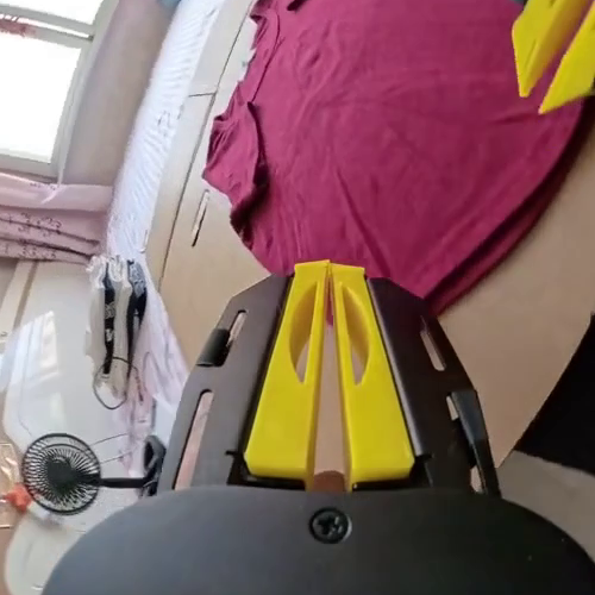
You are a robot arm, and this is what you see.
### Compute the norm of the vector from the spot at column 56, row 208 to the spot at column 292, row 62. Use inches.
Around 136.7 in

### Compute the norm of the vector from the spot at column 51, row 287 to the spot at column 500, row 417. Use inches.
Around 144.2 in

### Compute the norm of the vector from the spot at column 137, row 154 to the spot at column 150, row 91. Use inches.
Around 28.2 in

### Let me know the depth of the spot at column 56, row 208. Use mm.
Around 2929 mm

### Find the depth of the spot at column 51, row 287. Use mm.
Around 2821 mm

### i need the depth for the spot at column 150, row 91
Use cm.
Around 250.9 cm

